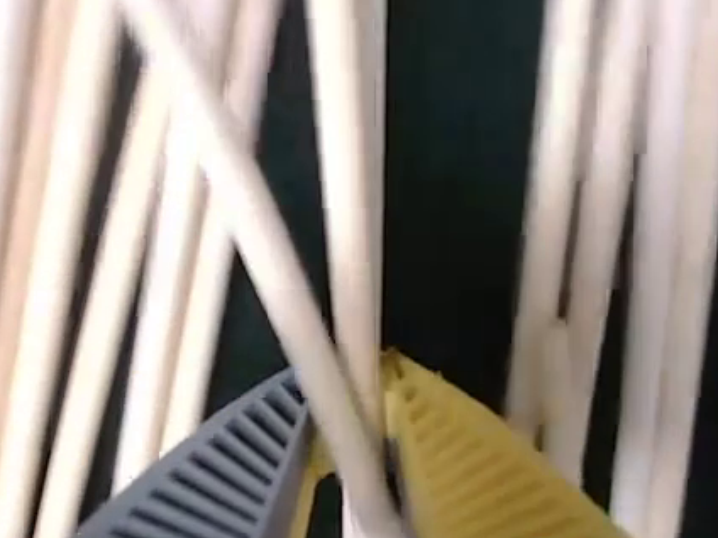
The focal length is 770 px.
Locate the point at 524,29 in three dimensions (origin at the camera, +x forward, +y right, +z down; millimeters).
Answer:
(110, 24, -35)

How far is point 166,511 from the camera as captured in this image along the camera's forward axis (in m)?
0.093

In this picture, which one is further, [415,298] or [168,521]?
[415,298]

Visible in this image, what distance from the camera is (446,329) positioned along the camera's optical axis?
0.422 ft

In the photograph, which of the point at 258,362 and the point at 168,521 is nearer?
the point at 168,521

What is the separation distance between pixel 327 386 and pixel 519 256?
0.038 m

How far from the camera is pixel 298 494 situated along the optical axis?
0.108 metres

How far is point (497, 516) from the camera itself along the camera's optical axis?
0.092m

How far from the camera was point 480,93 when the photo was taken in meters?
0.114

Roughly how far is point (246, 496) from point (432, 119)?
0.196 feet

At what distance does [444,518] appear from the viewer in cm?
9.3

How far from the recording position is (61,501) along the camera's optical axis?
138 millimetres

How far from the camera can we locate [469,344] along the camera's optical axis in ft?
0.425

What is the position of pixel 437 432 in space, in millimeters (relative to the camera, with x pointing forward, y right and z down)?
(108, 11, 23)

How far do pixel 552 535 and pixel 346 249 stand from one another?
5.1 centimetres

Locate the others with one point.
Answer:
[657, 195]
